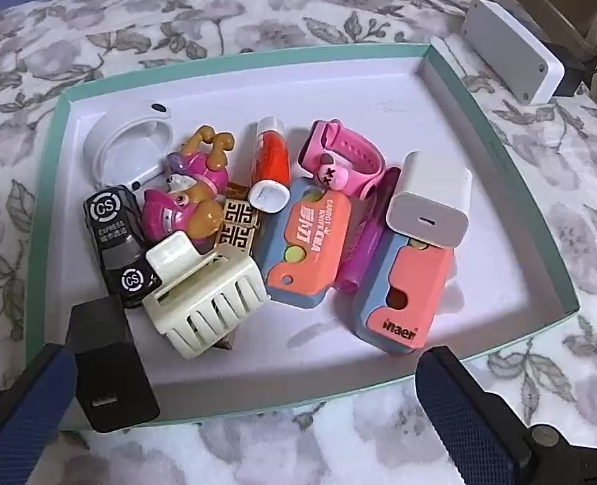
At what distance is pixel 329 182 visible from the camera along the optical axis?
0.216 meters

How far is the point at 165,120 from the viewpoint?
0.228 meters

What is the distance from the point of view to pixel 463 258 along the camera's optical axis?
235 millimetres

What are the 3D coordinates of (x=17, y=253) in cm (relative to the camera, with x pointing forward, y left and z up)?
(21.8, 17.9, -0.8)

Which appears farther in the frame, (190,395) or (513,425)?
(190,395)

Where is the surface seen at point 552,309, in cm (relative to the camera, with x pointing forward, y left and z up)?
(21.3, -15.6, -4.1)

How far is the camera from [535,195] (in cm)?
26.8

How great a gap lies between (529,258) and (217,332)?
19.4 cm

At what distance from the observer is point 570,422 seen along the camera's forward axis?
0.191m

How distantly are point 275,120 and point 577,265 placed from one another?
9.20 inches

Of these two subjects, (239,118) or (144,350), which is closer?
(144,350)

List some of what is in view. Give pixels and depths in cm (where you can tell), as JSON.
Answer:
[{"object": "white box", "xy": [510, 58], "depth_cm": 31.0}, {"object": "black charger block", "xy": [112, 368], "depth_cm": 14.0}, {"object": "pink watch", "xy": [341, 154]}, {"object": "white charger", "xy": [431, 197], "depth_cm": 19.4}, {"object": "teal-rimmed white tray", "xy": [534, 217], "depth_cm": 22.7}, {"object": "black toy car", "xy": [112, 238], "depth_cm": 19.5}]

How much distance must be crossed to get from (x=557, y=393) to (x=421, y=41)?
314mm

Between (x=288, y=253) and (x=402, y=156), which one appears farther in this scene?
(x=402, y=156)

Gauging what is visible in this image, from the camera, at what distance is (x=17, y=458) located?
6.3cm

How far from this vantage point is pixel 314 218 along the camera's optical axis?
8.45 inches

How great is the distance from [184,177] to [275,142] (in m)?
0.056

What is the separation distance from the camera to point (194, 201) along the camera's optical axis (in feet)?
0.668
